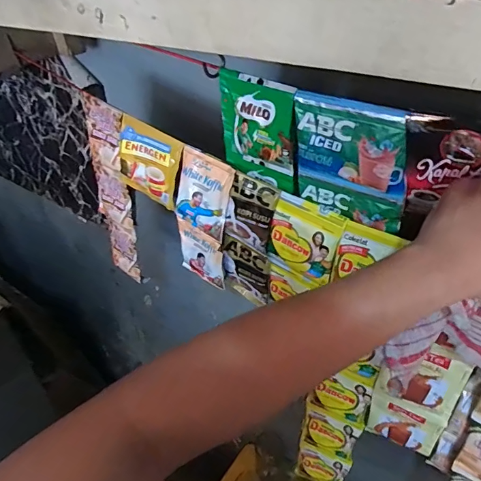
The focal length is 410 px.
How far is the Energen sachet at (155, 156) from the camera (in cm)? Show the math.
Edges: (123, 113), (172, 210)
Physical span ≈ 14.8 cm
Apparent span = √((172 - 123)² + (210 - 113)²) = 109 px
Depth = focal length · physical span / apparent span = 410 · 14.8 / 109 = 55.7 cm
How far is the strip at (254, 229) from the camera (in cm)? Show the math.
Edges: (255, 178), (245, 297)
Physical span ≈ 15.8 cm
Apparent span = √((255 - 245)² + (297 - 178)²) = 119 px
Depth = focal length · physical span / apparent span = 410 · 15.8 / 119 = 54.4 cm
